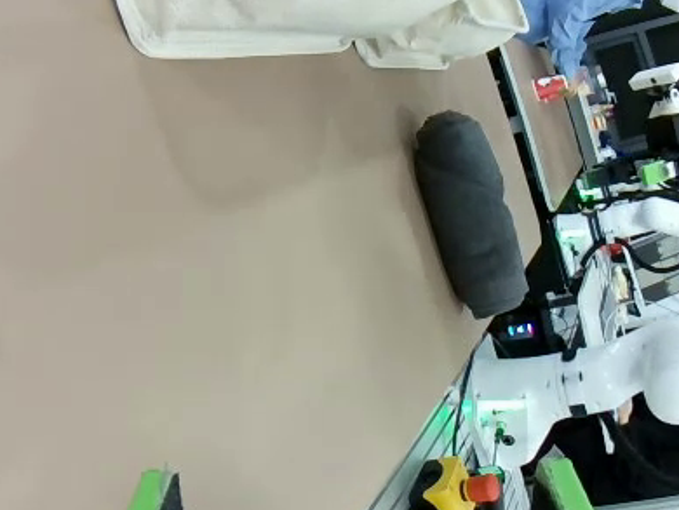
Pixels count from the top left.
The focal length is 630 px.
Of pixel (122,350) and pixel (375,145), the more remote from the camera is pixel (375,145).
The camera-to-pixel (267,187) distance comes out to 405 millimeters.
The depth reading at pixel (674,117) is 669 millimeters.
